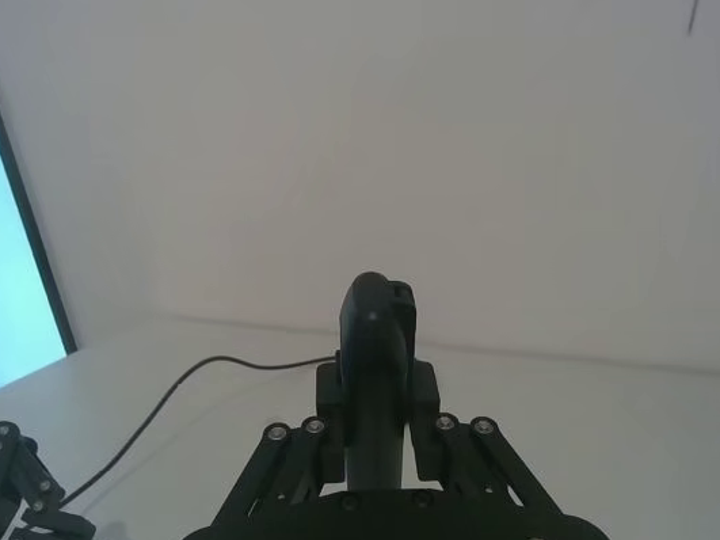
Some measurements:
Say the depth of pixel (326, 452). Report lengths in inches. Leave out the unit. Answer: 5.8
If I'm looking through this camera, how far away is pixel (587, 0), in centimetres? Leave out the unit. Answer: 49.4
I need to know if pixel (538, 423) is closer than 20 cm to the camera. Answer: no
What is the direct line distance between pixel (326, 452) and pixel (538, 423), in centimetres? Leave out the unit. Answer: 40.5
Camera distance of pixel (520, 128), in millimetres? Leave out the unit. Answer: 563
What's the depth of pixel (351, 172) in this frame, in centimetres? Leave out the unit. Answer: 67.4
